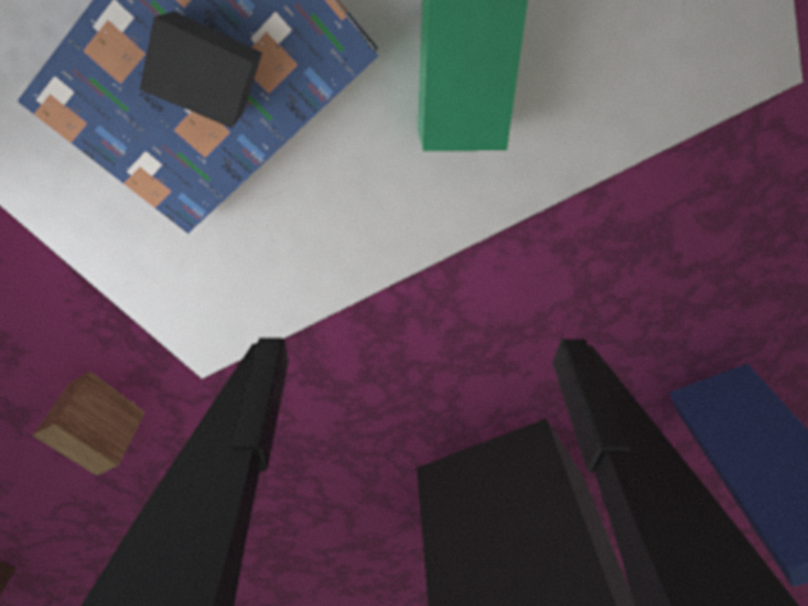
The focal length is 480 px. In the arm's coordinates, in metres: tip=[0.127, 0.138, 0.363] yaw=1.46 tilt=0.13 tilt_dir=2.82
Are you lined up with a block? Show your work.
Block: at (469, 67)
Going straight down, the gripper lands at: (390, 92)
Error right in the picture ~ 0.049 m
Error up in the picture ~ 0.028 m
Picture right, in the arm's axes = (cos(yaw), sin(yaw)) = (cos(1.46), sin(1.46)) = (0.111, 0.994)
Picture up, in the arm's axes = (-sin(yaw), cos(yaw)) = (-0.994, 0.111)
Move = error right * picture right + error up * picture up = 0.049 * (0.111, 0.994) + 0.028 * (-0.994, 0.111) = (-0.022, 0.052) m
Target = tip + move = (0.127, 0.138) + (-0.022, 0.052) = (0.105, 0.190) m
Distance to move = sqrt((-0.022)**2 + 0.052**2) = 0.056 m
Lined up (within 0.02 m)? 0.056 >= 0.02, so no
